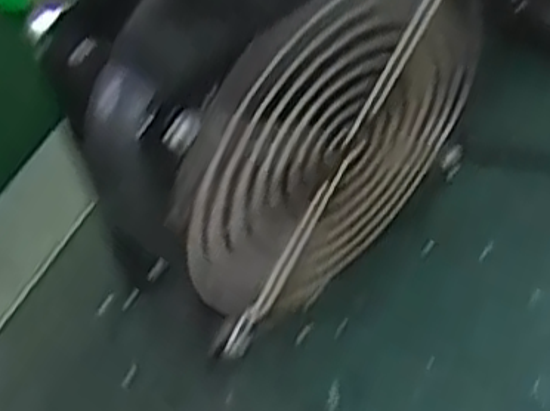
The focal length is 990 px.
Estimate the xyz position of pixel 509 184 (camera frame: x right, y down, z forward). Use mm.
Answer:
(96, -9, 405)

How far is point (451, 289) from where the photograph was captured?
0.387 meters

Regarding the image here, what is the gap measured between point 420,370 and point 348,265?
4.9 centimetres

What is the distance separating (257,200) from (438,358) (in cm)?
10.3

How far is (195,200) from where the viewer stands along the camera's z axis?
0.954ft

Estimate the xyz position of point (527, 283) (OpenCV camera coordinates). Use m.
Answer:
(0.098, 0.030, 0.385)

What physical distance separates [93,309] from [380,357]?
4.43 inches

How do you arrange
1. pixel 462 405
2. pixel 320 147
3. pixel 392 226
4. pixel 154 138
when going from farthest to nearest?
pixel 392 226 → pixel 462 405 → pixel 320 147 → pixel 154 138

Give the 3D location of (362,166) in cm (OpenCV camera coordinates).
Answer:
(3.1, -1.4, 35.2)

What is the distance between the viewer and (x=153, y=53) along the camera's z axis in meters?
0.281

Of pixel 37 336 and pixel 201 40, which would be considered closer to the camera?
pixel 201 40

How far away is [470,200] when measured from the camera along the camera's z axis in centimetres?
40.2

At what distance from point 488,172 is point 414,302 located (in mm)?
67

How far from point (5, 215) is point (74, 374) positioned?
0.221ft

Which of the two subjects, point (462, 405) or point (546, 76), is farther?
point (546, 76)

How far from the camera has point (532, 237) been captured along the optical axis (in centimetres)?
39.4

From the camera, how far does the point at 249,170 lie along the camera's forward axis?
30.0 centimetres

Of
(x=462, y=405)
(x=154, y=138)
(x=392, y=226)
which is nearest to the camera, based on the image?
(x=154, y=138)

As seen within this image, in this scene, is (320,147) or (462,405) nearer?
(320,147)

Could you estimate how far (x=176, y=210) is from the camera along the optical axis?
29.2cm

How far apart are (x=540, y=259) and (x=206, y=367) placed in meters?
0.136

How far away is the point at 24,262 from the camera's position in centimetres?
38.6

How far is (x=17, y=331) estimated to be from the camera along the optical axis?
38.3cm
